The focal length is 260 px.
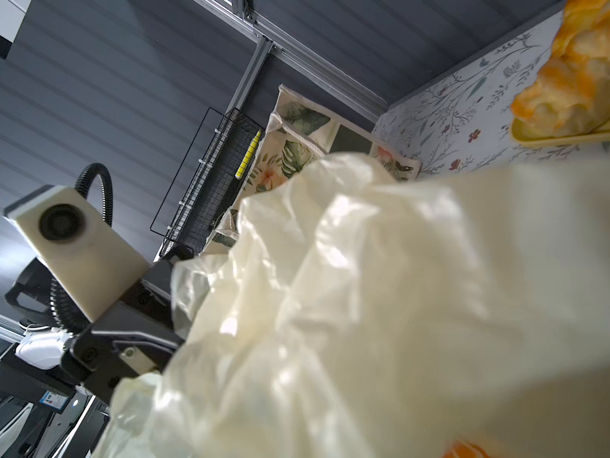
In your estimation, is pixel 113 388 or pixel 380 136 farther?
pixel 380 136

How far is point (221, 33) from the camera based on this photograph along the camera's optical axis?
670mm

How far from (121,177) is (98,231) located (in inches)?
25.72

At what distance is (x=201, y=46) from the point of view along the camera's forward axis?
26.13 inches

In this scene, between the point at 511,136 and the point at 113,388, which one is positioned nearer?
the point at 113,388

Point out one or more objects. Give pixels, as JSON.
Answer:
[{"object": "bag", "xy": [399, 297]}]

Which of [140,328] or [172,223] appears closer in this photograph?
[140,328]

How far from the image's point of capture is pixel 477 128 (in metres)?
0.361

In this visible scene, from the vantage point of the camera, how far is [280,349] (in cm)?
8.3

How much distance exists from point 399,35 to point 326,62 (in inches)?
9.22

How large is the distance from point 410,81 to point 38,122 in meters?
0.964

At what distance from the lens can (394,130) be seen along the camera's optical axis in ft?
1.973

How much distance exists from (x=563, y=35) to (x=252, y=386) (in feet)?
1.248

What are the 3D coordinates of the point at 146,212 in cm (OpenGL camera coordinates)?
(-45.5, 4.4, -68.8)

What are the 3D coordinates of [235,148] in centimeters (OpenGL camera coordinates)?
(-20.1, 21.4, -70.6)

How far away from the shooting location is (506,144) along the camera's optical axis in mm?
309

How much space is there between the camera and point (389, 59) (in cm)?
60.1

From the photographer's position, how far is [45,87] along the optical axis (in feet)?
1.956
